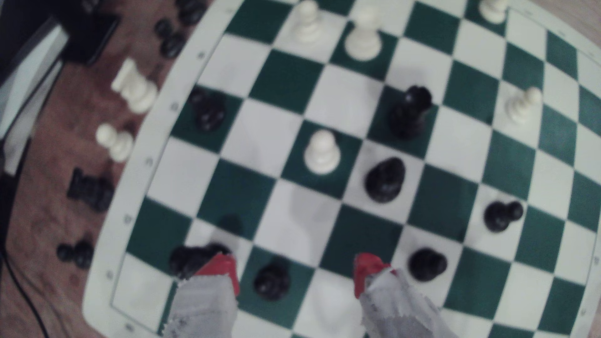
what depth is the surface at <129, 68> at
Answer in inches.
The camera is 7.6 inches from the surface at <129, 68>.
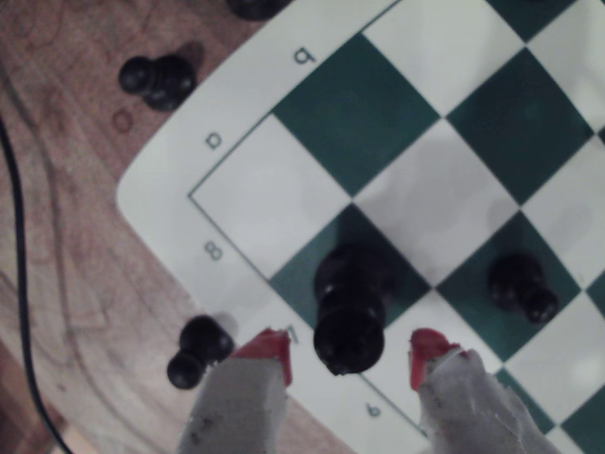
what depth is the surface at <511, 96> at
Answer in inches.
The camera is 5.7 inches from the surface at <511, 96>.
